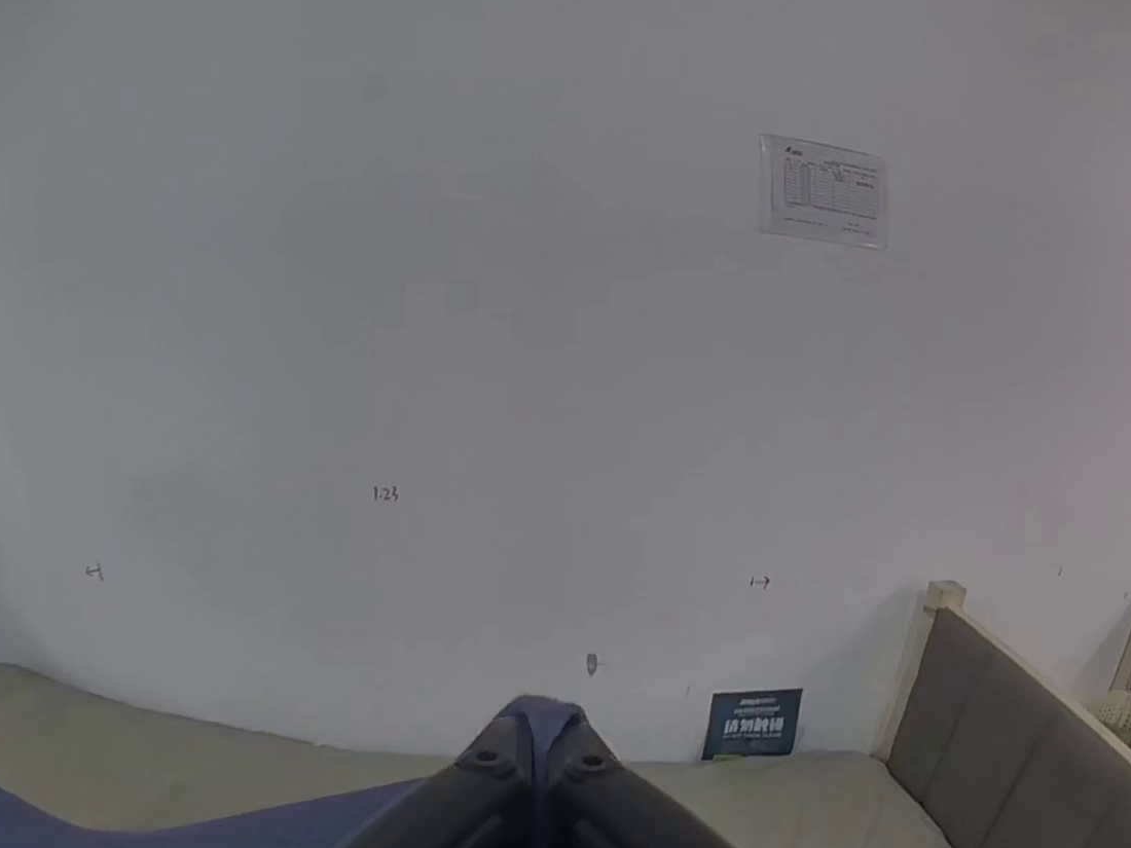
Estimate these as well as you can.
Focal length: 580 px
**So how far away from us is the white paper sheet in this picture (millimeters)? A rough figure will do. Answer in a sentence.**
I'd say 785 mm.

